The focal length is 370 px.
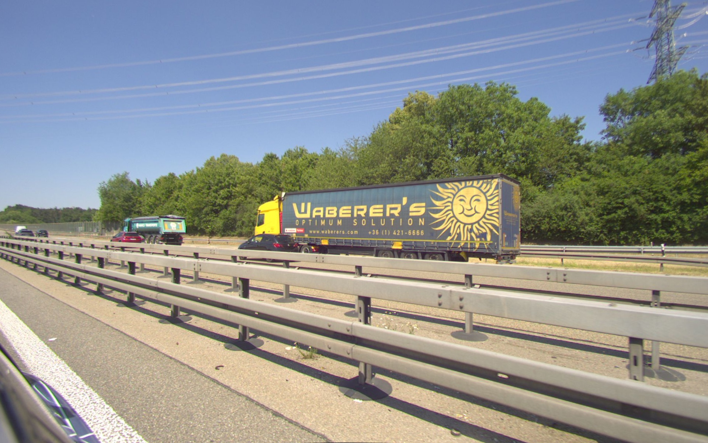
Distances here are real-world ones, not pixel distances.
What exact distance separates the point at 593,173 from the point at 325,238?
2850 centimetres

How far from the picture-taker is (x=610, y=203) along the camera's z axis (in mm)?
30451

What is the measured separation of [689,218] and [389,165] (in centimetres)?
2535

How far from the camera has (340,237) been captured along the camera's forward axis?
1996 centimetres

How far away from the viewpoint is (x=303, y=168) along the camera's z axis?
183 feet

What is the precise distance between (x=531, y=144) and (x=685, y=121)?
11.4 metres

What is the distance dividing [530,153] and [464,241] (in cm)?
2597

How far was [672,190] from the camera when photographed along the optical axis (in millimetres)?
29103

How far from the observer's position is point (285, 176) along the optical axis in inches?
2144

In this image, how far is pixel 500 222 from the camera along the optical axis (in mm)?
14578

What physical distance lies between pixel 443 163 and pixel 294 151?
32.8 meters

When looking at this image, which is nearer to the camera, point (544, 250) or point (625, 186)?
point (544, 250)

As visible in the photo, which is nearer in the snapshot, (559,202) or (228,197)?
(559,202)

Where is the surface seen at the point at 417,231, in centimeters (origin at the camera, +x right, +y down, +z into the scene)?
(319, 50, 1695)

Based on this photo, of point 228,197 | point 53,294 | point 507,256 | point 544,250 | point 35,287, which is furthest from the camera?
point 228,197

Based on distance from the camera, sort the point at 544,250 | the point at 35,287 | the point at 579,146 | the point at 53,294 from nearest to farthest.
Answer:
1. the point at 53,294
2. the point at 35,287
3. the point at 544,250
4. the point at 579,146

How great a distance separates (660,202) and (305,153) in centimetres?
4976

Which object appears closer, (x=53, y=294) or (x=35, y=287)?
(x=53, y=294)

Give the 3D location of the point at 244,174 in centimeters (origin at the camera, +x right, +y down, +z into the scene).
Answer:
(-1941, -826, 6855)

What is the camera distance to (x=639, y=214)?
29.2m

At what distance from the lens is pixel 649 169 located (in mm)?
30835

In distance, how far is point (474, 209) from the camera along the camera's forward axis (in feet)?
50.3

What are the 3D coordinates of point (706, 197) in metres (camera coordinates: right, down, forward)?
(26.90, -1.68, 27.67)
